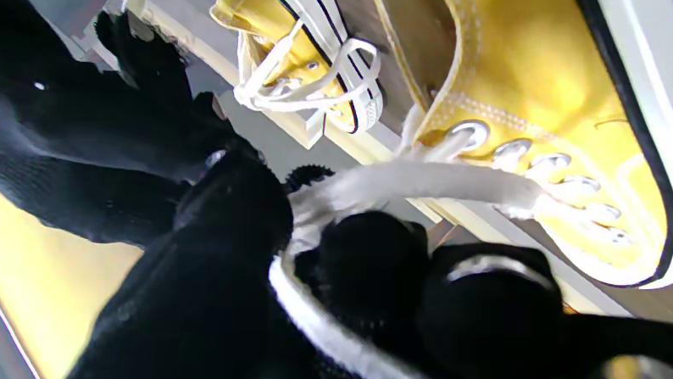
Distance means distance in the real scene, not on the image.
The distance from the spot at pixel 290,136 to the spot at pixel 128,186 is 17 in.
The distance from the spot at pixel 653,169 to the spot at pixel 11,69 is 7 in.
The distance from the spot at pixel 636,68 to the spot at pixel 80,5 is 38 in.
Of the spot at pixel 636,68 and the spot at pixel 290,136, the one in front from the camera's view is the spot at pixel 636,68.
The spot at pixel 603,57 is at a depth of 4 in.
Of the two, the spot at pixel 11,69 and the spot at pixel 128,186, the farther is the spot at pixel 128,186.
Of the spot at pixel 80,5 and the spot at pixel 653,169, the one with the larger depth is the spot at pixel 80,5.
